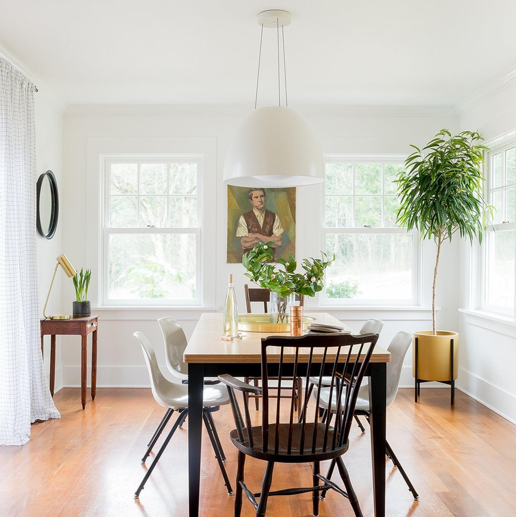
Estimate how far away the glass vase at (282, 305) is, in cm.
332.6
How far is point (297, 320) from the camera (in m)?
2.828
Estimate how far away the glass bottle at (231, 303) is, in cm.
297.3
